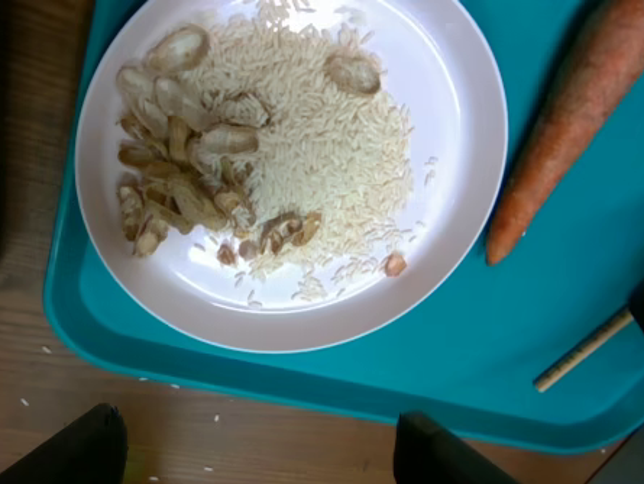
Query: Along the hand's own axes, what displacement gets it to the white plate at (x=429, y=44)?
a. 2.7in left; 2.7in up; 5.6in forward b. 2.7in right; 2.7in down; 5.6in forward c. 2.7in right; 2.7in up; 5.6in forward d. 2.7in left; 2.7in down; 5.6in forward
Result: c.
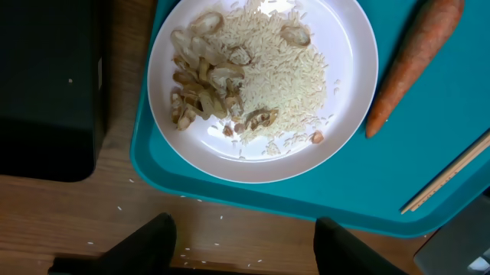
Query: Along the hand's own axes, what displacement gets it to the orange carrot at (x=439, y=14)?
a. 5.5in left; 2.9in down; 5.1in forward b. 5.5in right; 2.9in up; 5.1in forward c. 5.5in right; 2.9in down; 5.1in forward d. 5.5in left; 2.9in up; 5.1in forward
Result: b.
